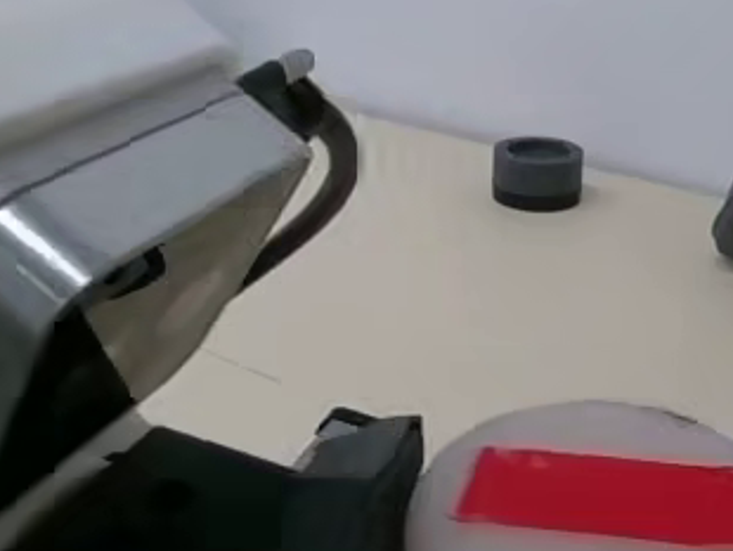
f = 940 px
Would the spot at pixel (119,206) be farther from the viewpoint than the spot at pixel (169,325)? Write 1 for yes and 0 for no. 0
Is the spot at pixel (93,17) out past 20 centimeters from the camera? Write 1 for yes and 0 for no. 0
Measure how far the spot at pixel (13,107) and the spot at pixel (147,507) are from each other. The distance is about 5.8 centimeters.
Say the depth of the spot at pixel (13,107). Estimated at 8.7 centimeters.
What's the camera's distance to the spot at pixel (180,327)? 12.2 centimeters.
What is the distance between the camera and the spot at pixel (178,188)? Depth: 9.4 centimeters.
What's the distance from my viewpoint to the spot at pixel (147,507)? Somewhere near 12.4 centimeters.
